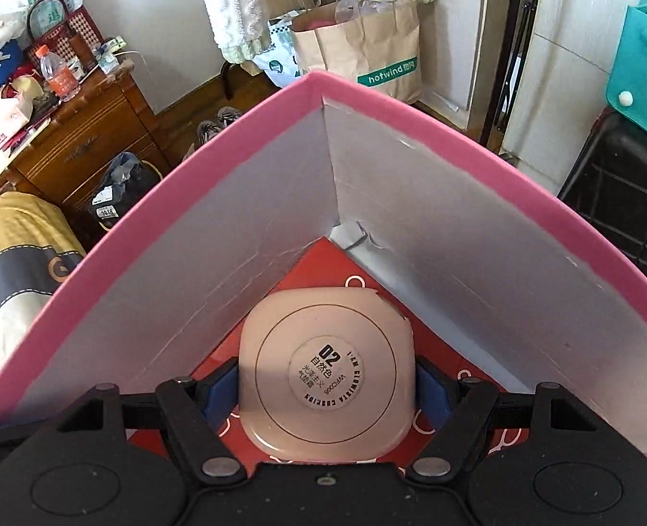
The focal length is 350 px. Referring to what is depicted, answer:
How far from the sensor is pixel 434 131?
97 millimetres

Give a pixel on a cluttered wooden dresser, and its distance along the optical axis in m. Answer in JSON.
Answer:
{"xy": [72, 143], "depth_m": 0.730}

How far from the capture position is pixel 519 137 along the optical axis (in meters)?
0.818

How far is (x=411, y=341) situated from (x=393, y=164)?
6.4 cm

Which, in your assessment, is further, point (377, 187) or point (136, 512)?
point (377, 187)

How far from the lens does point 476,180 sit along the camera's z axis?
9.6 centimetres

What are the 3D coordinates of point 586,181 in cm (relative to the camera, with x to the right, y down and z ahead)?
(46.4, -15.2, 49.6)

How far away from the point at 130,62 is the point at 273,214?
881 millimetres

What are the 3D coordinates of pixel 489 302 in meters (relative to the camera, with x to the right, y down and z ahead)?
(0.066, 0.015, 0.131)

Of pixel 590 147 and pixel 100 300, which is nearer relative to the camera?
pixel 100 300

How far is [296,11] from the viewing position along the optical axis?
3.115 feet

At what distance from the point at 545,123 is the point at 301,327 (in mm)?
889

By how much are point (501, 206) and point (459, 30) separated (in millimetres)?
1004

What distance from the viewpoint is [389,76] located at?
32.54 inches

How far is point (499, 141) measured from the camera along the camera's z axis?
97.4 centimetres

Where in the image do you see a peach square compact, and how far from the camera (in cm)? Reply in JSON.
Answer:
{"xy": [326, 373], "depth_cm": 12.3}

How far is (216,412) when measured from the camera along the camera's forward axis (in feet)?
0.344

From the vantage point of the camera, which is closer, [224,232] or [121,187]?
[224,232]

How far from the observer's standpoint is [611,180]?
452 millimetres

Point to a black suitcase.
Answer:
(641,211)
